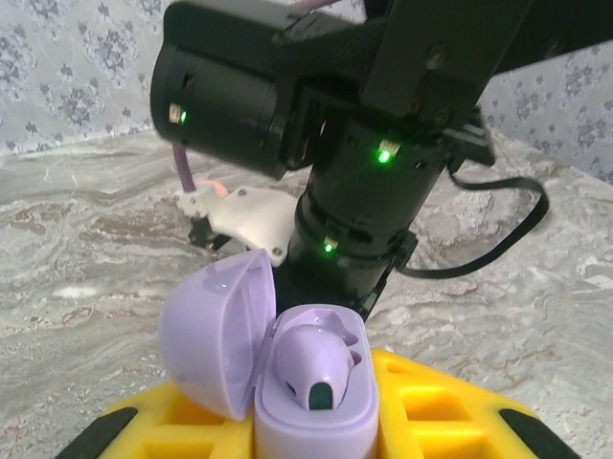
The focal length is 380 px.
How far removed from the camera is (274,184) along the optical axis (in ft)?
1.507

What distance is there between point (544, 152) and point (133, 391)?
714 millimetres

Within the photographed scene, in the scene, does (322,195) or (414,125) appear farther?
(322,195)

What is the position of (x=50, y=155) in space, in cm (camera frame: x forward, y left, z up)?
(45.5, 31.1, 9.1)

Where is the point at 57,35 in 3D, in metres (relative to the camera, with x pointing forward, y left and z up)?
(0.431, 0.286, 0.225)

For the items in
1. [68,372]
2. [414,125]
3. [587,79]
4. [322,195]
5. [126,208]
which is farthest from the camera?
[587,79]

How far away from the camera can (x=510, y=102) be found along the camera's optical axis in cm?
68.1

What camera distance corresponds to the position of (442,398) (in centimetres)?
6.5

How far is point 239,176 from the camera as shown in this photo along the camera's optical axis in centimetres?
46.4

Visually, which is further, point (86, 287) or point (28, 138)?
point (28, 138)

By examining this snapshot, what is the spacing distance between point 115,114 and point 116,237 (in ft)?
0.783

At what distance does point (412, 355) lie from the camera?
0.298 m

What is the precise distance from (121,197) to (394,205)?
0.350 metres

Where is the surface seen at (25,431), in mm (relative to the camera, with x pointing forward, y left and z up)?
(231, 173, -125)

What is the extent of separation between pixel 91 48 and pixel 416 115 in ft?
1.581

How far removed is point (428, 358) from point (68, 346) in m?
0.275

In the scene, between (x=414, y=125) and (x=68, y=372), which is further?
(x=68, y=372)

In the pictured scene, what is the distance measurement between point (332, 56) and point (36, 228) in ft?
1.199

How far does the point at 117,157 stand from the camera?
46.8 centimetres

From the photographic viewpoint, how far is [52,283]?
316 millimetres

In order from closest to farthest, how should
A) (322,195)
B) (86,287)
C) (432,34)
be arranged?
(432,34), (322,195), (86,287)

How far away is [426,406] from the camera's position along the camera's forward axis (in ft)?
0.217

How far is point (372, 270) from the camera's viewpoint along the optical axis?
0.185 meters
